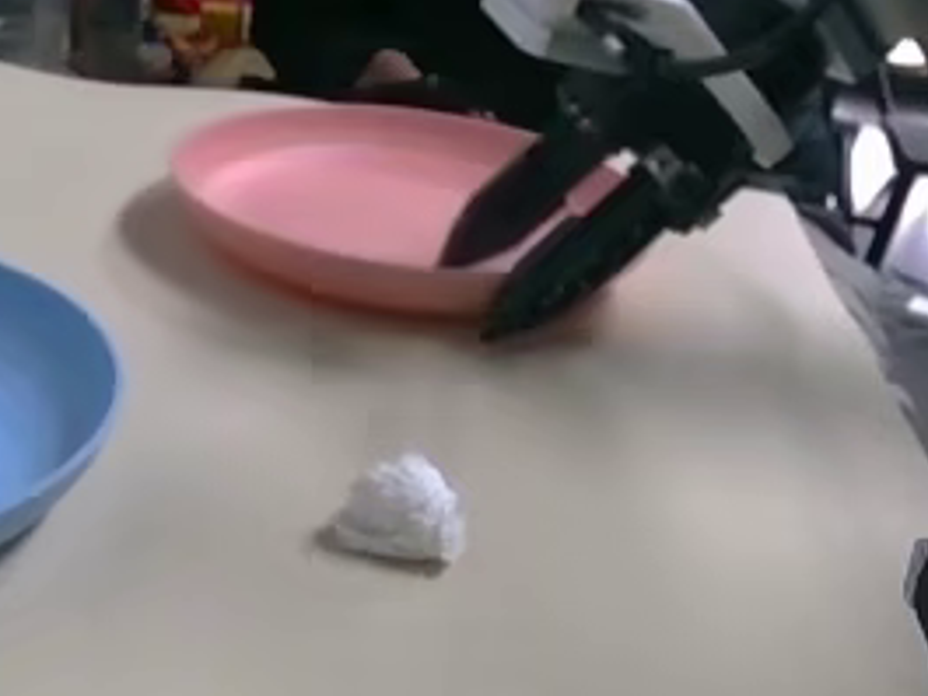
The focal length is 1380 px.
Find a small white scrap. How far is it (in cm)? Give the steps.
Location: (400, 512)
Opposite edges: (341, 510), (464, 510)
Span in the image = 464 - 341 = 123 px
True span ≈ 3.1 cm
Distance from the camera = focal length × true span / span in the image = 1380 × 3.1 / 123 = 34.8 cm
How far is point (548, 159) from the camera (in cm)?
45.6
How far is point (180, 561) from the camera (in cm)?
33.1
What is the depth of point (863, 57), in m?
0.425
